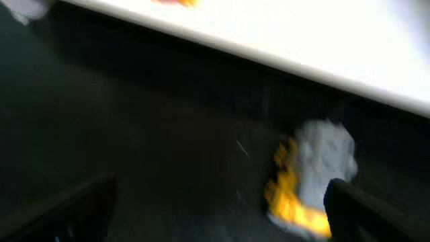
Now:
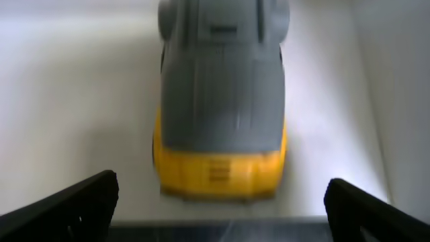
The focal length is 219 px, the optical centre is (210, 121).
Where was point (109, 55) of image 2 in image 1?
out of view
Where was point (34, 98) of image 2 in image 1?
out of view
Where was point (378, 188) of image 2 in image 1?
out of view
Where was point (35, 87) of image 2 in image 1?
out of view
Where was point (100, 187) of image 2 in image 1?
on the gripper
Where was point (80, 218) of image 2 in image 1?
on the gripper
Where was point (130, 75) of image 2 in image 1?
out of view
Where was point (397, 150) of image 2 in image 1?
out of view
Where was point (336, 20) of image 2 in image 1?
out of view
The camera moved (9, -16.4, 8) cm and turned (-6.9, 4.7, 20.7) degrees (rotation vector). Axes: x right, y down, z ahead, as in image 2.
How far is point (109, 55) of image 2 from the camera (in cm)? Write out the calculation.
Same point in image 1: out of view, so can't triangulate
Estimated depth ≈ 14.4 cm
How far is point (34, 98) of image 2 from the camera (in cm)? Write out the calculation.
Same point in image 1: out of view, so can't triangulate
Estimated depth ≈ 13.8 cm
